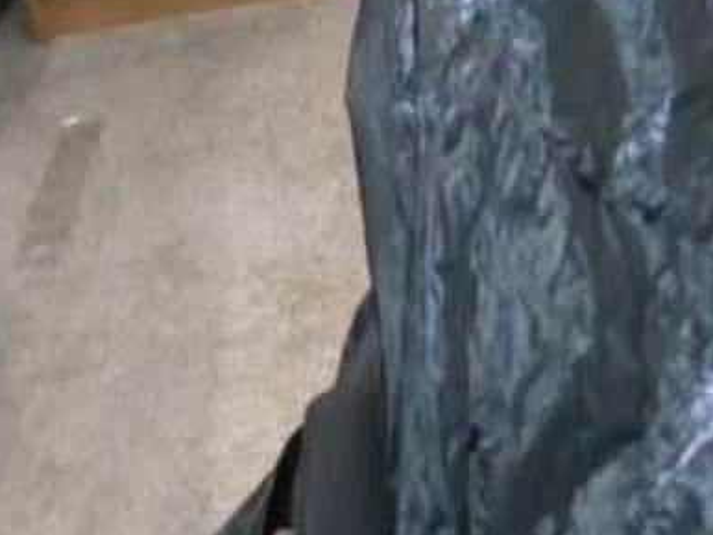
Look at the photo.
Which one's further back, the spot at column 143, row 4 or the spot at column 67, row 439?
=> the spot at column 143, row 4
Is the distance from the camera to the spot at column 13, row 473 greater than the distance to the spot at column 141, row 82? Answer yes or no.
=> no
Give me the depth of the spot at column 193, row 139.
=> about 94.4 cm
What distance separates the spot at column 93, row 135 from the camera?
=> about 97.5 cm
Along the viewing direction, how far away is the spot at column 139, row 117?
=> about 99.0 cm
